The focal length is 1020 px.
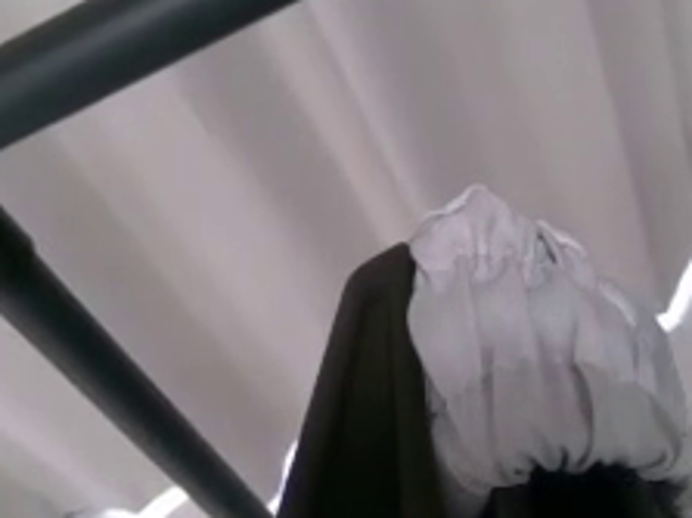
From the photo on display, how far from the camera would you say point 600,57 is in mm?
1132

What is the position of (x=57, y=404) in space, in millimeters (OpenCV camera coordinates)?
(-372, 191, 1289)

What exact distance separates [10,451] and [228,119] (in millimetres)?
577

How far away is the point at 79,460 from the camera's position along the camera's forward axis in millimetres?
1380

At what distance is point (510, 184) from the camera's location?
1217mm

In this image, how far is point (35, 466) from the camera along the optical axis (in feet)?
4.47

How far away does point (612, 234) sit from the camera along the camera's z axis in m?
1.33

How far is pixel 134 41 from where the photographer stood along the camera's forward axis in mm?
218

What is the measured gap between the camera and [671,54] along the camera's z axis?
46.19 inches

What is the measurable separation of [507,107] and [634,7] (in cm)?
17.2

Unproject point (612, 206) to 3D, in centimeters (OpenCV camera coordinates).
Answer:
(34.4, -6.6, 129.6)

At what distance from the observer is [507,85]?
1127 mm

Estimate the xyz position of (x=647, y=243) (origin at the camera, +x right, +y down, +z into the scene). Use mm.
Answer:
(411, -19, 1368)

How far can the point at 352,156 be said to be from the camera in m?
1.16
